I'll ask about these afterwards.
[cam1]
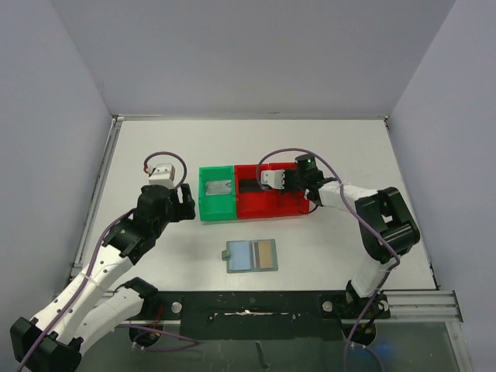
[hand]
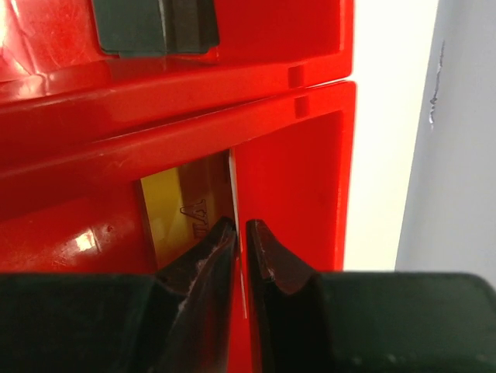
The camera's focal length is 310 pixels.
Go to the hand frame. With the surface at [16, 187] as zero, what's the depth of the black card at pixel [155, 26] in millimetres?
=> Around 76 millimeters
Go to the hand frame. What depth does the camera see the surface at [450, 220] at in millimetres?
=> Around 406 millimeters
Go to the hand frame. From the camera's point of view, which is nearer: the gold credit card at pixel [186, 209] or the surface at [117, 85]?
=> The surface at [117, 85]
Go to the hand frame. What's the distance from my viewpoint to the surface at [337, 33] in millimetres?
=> Around 113 millimeters
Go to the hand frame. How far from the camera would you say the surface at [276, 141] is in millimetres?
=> Around 150 millimeters
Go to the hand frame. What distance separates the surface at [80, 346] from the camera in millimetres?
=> Around 28 millimeters
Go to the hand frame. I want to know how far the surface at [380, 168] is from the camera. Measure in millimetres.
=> Around 333 millimeters
